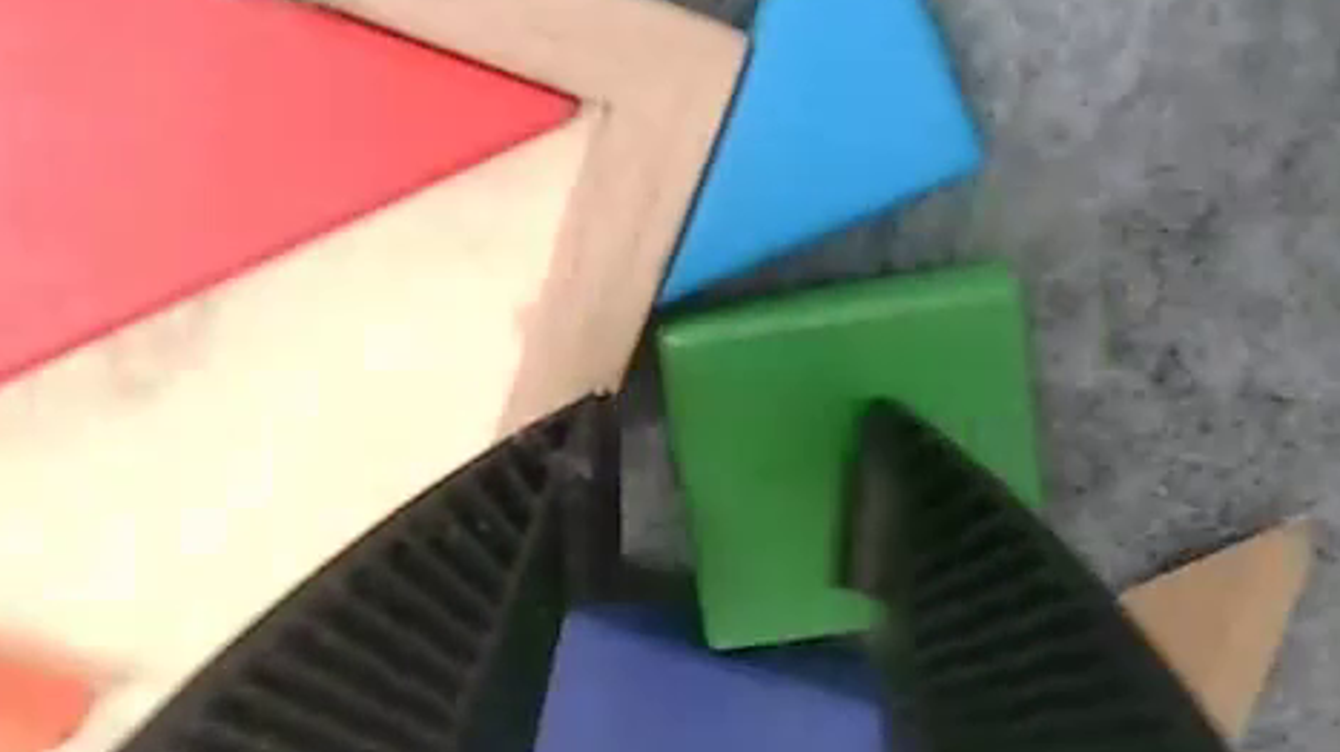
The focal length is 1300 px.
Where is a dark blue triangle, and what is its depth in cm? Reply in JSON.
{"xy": [690, 739], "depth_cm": 14.0}
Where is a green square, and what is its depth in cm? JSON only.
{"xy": [776, 495], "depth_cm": 13.3}
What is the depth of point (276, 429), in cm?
13.3
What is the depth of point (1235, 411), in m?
0.143
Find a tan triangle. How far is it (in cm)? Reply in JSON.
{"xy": [1229, 598], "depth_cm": 14.7}
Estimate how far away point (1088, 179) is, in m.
0.136
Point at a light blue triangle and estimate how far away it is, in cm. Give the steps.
Location: (827, 104)
Edge pixels: (747, 60), (976, 136)
Span in pixels = sqrt((976 - 747)**2 + (136 - 60)**2) = 241 px
True span ~ 2.3 cm
Distance from the camera = focal length * true span / span in pixels = 1300 * 2.3 / 241 = 12.4 cm
